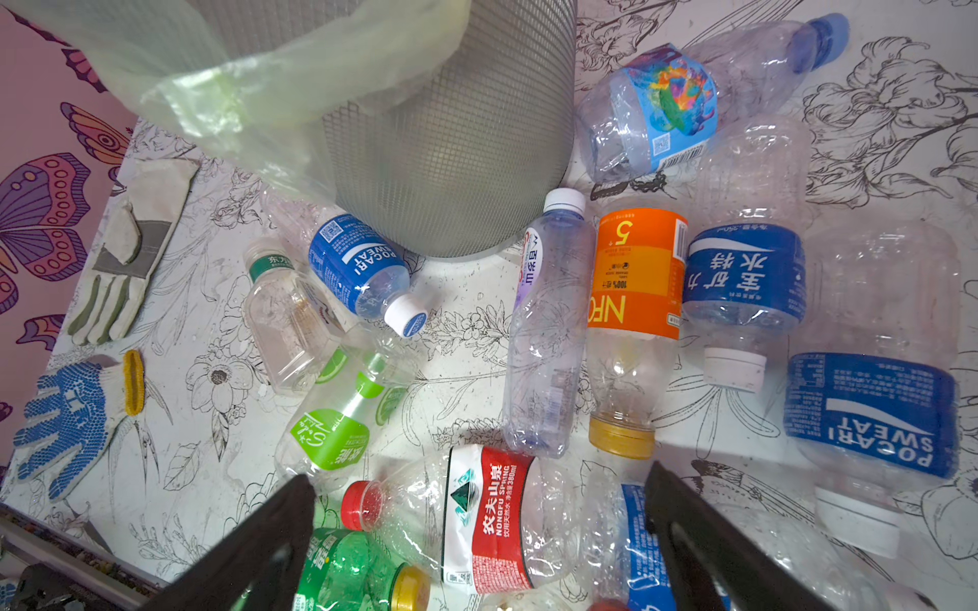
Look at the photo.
If I wanted my jaws lined up with the barcode label @ (680, 245), how far would I slide sideways?
a: left 13.0 cm b: right 13.0 cm
=> b
If the end effector wanted to touch the crushed red-labelled bottle @ (473, 512), how should it shift along each of its own axes?
a: left 0.6 cm, down 14.2 cm, forward 8.9 cm b: left 0.6 cm, up 14.2 cm, forward 8.9 cm
=> a
What's the remaining forward stroke to the barcode label @ (680, 245)?
a: 30.9 cm b: 61.6 cm c: 15.5 cm d: 7.8 cm
=> c
